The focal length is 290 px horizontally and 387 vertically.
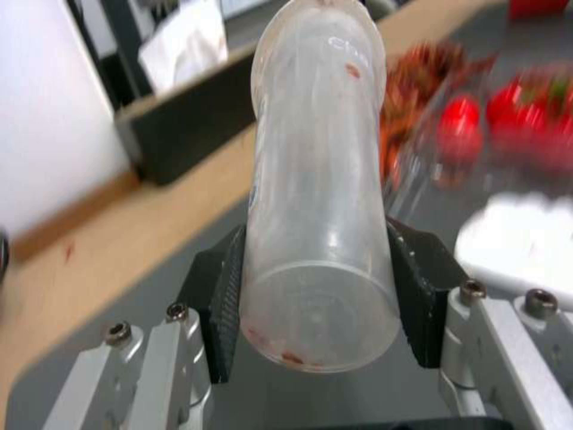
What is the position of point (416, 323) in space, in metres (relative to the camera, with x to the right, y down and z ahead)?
(0.040, 0.024, 0.087)

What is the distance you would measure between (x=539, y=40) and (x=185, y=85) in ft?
1.398

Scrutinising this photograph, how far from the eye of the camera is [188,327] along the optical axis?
0.076 metres

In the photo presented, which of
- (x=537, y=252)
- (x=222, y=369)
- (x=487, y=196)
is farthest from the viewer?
(x=487, y=196)

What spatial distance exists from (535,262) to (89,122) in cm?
43.4

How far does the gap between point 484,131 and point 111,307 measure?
0.311 metres

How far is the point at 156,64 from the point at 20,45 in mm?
144

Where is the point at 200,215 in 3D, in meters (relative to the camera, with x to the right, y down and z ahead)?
(-0.086, -0.002, 0.303)

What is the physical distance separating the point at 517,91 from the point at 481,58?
0.179 m

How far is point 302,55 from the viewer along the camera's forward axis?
12.5 centimetres

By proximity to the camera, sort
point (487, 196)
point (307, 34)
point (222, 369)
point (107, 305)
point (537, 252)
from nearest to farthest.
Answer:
1. point (222, 369)
2. point (307, 34)
3. point (537, 252)
4. point (487, 196)
5. point (107, 305)

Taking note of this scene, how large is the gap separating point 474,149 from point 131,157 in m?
0.393

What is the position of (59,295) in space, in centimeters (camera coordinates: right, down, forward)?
(-21.3, 5.5, 27.5)

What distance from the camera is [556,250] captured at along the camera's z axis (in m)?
0.154

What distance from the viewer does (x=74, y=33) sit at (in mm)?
322

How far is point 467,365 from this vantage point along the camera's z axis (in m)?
0.075

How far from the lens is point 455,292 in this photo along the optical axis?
0.078 metres

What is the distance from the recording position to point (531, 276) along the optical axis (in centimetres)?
14.9

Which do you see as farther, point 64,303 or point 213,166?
point 213,166

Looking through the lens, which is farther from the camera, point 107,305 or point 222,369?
point 107,305

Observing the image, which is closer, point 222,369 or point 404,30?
point 222,369

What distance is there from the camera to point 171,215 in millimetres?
321

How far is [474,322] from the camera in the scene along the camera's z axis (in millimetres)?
70
